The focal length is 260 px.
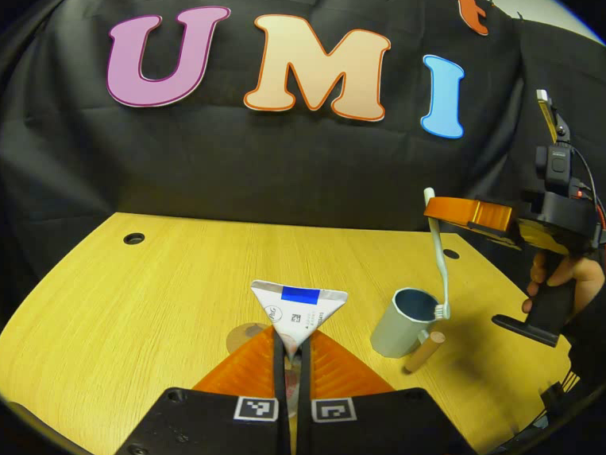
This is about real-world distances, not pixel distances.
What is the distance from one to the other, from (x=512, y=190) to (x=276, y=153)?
81.5 cm

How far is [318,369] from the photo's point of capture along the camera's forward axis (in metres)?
0.094

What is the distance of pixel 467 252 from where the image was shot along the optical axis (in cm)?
66.4

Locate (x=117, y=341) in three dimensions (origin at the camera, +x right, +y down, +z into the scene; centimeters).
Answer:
(-24.7, 17.6, 24.1)

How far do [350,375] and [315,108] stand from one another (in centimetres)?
60.0

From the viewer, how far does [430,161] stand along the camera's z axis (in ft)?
2.219

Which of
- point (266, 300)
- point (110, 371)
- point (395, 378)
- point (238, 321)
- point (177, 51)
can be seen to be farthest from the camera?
point (177, 51)

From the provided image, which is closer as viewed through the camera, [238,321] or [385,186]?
[238,321]

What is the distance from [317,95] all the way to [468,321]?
2.119 ft

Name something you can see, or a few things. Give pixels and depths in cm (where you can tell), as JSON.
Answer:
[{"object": "pale toothbrush", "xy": [439, 254]}, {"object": "grey cup", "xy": [401, 323], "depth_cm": 26.7}, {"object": "white toothpaste tube", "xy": [299, 312], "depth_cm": 13.0}]

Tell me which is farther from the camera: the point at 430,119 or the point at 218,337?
the point at 430,119

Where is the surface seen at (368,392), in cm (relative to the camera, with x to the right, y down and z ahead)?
(2.5, 7.1, 7.6)

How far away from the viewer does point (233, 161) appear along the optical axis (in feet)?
1.887

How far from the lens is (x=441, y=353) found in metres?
0.314

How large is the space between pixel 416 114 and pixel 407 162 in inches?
6.47

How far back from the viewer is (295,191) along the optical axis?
2.143 feet

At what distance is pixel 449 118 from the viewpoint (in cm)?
60.1

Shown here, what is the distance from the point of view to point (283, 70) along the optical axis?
0.475m
